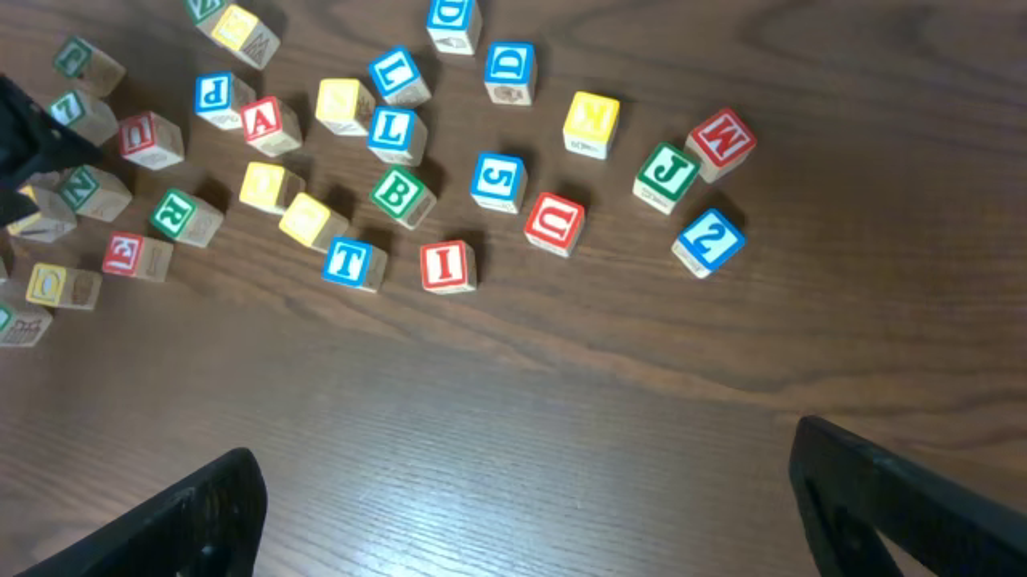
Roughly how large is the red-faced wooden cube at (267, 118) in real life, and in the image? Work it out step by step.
True span: about 4.0 cm
Opposite edges: (260, 99), (280, 153)
Span in pixels = sqrt((280 - 260)^2 + (153 - 99)^2) = 58 px
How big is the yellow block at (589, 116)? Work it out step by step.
True span: about 3.0 cm
Opposite edges: (569, 112), (615, 123)
Span in pixels = sqrt((615 - 569)^2 + (123 - 112)^2) = 47 px
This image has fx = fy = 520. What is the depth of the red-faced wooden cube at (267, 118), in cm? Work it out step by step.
Distance = focal length * true span / span in pixels = 520 * 4.0 / 58 = 35.9 cm
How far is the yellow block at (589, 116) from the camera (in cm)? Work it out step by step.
Distance = focal length * true span / span in pixels = 520 * 3.0 / 47 = 33.2 cm
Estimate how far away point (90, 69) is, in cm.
41.6
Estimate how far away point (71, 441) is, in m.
0.402
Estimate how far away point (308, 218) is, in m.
0.359
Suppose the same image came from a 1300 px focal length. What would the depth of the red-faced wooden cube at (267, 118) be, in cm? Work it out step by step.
Distance = focal length * true span / span in pixels = 1300 * 4.0 / 58 = 89.7 cm
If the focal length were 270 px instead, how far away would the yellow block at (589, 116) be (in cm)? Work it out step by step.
Distance = focal length * true span / span in pixels = 270 * 3.0 / 47 = 17.2 cm
